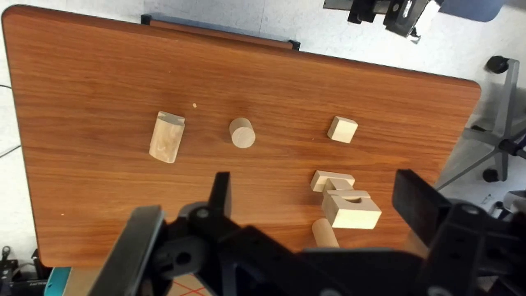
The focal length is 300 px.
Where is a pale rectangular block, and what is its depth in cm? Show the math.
Location: (344, 126)
Endpoints: (337, 140), (347, 118)
Apparent span = √((347 - 337)² + (140 - 118)²) = 24 px
Physical span ≈ 3.2 cm
Depth = focal length × physical span / apparent span = 300 × 3.2 / 24 = 40.0 cm
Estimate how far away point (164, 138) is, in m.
0.345
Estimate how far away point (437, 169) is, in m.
0.494
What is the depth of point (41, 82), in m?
0.320
